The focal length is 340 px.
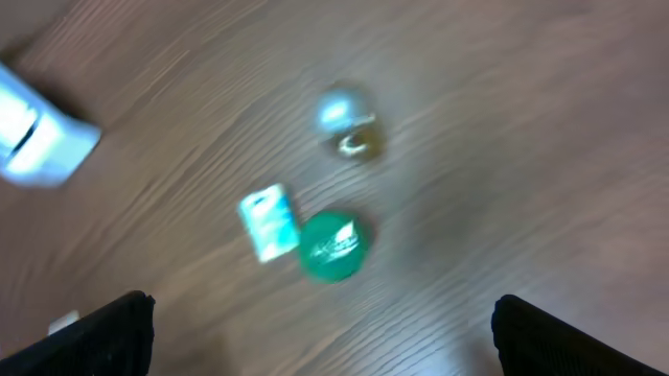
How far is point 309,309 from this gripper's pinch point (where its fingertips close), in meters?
0.33

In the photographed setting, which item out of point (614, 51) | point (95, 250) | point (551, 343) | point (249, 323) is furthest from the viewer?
point (95, 250)

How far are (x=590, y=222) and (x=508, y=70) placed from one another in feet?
0.59

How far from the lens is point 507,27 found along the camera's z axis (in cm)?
35.3

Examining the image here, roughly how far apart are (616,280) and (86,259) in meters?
0.64

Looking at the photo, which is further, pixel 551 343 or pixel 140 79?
pixel 140 79

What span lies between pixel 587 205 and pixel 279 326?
0.37 m

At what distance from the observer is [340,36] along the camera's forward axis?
383mm

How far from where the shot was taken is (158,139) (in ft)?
1.41

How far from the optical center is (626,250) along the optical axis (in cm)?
34.3

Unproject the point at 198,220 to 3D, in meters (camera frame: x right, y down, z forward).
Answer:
(-0.168, 0.043, 0.425)

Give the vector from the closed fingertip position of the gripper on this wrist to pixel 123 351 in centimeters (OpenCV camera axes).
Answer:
(-5.1, 0.5, -1.3)

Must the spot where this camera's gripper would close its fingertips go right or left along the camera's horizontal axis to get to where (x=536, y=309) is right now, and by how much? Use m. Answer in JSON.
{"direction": "right", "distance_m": 0.050}

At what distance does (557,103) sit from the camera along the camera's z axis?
1.142ft

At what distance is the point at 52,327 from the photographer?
1.547 ft

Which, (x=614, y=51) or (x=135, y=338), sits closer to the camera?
(x=135, y=338)

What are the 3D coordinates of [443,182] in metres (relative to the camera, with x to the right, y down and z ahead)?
(0.123, -0.005, 0.372)

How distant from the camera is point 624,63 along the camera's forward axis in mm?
336

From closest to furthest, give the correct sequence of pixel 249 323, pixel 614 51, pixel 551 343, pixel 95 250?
pixel 551 343, pixel 614 51, pixel 249 323, pixel 95 250

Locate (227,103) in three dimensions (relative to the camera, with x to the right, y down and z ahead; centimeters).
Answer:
(-12.7, -10.1, 41.1)

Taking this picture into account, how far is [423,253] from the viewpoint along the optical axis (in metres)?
0.38

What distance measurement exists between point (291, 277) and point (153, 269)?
18.7cm

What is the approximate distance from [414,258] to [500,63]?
0.753 ft

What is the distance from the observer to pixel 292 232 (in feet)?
1.23

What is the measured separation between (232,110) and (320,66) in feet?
0.39

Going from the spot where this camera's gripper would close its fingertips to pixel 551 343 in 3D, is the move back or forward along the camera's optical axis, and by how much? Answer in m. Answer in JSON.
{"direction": "back", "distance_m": 0.024}

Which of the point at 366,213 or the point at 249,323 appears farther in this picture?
the point at 249,323
